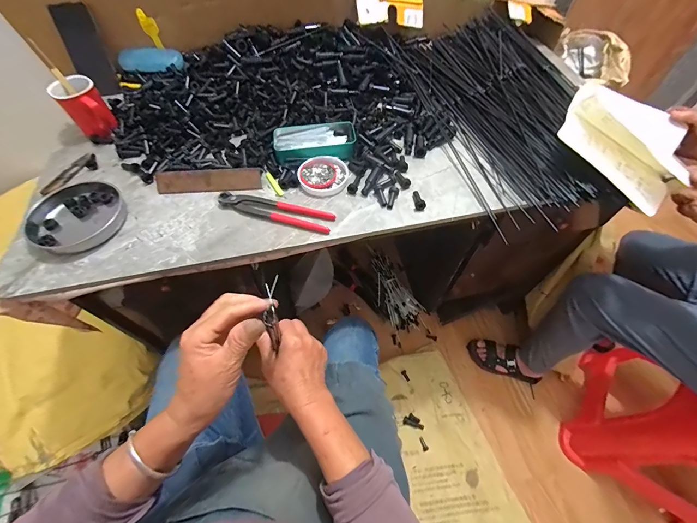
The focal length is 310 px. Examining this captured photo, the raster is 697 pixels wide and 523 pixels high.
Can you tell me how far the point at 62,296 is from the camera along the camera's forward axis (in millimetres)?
492

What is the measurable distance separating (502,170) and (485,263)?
1.504ft

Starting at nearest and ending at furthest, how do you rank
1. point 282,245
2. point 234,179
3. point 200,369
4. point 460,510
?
point 200,369, point 282,245, point 234,179, point 460,510

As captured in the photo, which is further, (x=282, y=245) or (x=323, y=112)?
(x=323, y=112)

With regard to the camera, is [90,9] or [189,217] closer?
[189,217]

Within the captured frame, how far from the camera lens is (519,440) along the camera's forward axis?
108.5 cm

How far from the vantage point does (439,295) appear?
3.571 feet

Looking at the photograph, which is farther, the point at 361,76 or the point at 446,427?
the point at 446,427

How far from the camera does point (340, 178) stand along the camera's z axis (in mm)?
580

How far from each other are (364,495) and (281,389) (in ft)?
0.48

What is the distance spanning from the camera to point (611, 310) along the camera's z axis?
73.6cm

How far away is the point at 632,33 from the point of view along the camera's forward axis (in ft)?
5.18

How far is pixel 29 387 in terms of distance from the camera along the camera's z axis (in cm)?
82.6

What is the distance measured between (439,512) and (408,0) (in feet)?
4.70

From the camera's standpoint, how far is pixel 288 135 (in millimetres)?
620

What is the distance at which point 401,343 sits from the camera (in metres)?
1.25

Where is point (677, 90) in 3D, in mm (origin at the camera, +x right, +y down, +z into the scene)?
(1492, -772, 1425)

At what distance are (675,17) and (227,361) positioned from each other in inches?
90.56

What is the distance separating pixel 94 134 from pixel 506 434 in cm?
144.3

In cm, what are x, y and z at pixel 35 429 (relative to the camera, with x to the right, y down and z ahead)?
(-79.8, 42.8, 80.0)

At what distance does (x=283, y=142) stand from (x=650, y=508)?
1.43 meters

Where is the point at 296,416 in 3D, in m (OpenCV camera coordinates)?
(-0.062, 0.186, 0.376)

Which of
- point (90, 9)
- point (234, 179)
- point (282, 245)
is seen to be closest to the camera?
point (282, 245)
